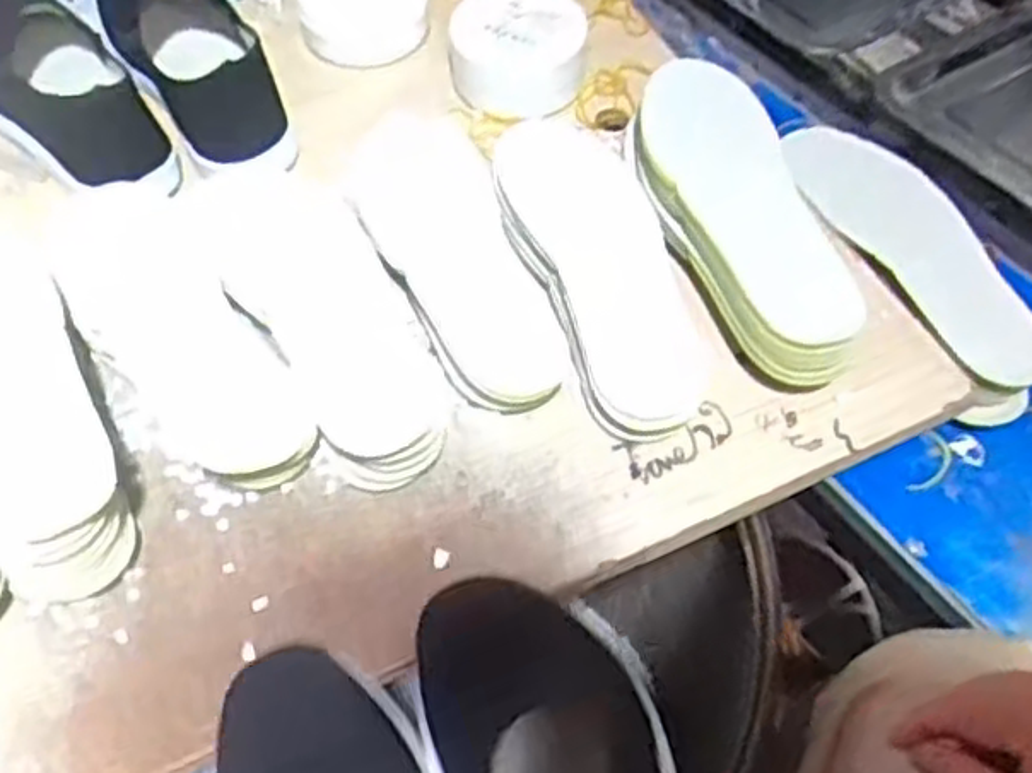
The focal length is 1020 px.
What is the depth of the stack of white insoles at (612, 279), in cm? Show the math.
Edges: (524, 121), (672, 431)
Physical size ≈ 23.2 cm
Apparent size = sqrt((672 - 524)^2 + (431 - 121)^2) = 344 px
Distance = focal length * physical size / apparent size = 1020 * 23.2 / 344 = 68.8 cm
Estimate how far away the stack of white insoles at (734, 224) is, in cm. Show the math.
Edges: (659, 67), (826, 384)
Physical size ≈ 24.2 cm
Apparent size = sqrt((826 - 659)^2 + (384 - 67)^2) = 358 px
Distance = focal length * physical size / apparent size = 1020 * 24.2 / 358 = 68.9 cm
